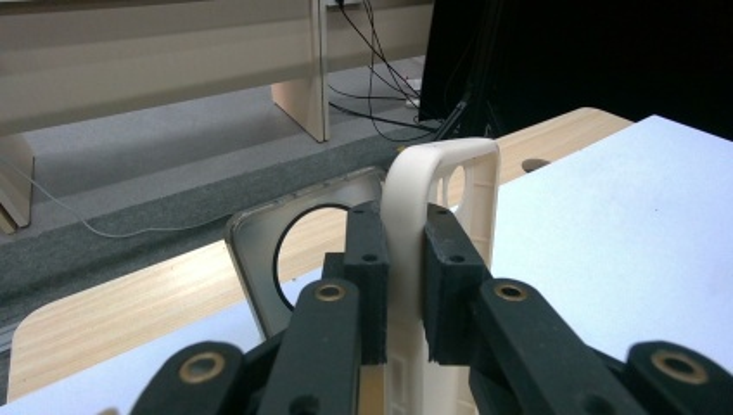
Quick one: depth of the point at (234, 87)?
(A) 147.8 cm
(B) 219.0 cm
A
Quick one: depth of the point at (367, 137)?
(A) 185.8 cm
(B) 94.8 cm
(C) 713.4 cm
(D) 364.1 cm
A
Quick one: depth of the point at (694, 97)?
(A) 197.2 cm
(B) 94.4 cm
B
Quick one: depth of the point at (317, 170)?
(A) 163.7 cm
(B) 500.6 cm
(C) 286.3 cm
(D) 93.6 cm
A
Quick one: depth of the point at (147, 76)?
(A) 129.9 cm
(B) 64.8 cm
A
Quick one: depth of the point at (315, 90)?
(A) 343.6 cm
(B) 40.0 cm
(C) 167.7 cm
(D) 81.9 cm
C
